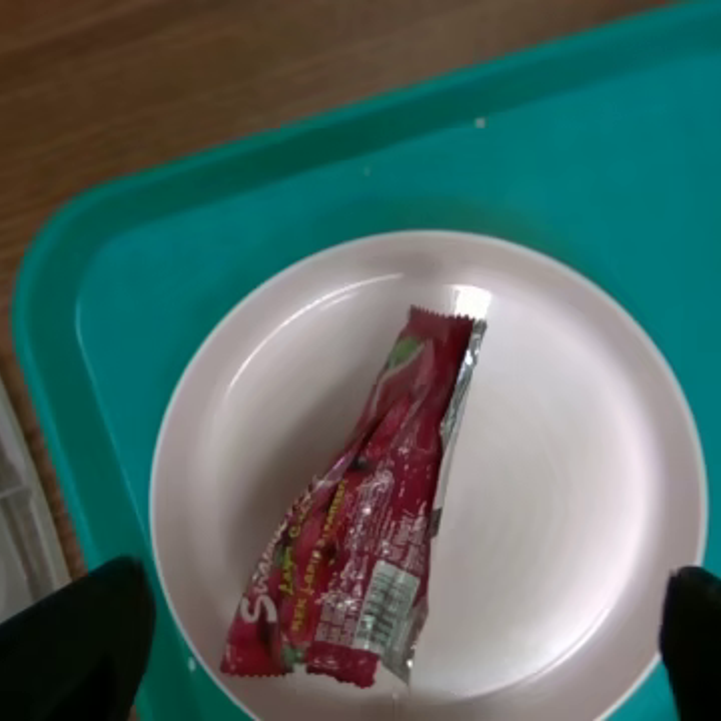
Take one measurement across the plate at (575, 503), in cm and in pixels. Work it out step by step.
True size ≈ 18.4 cm
Opposite edges: (153, 475), (703, 475)
Apparent size = 703 - 153 = 550 px
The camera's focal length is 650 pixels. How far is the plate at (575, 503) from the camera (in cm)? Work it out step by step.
Distance = focal length · true size / apparent size = 650 · 18.4 / 550 = 21.7 cm
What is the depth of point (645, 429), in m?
0.222
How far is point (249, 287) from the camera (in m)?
0.237
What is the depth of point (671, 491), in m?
0.222
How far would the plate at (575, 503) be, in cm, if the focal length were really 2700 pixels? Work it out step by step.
Distance = focal length · true size / apparent size = 2700 · 18.4 / 550 = 90.3 cm
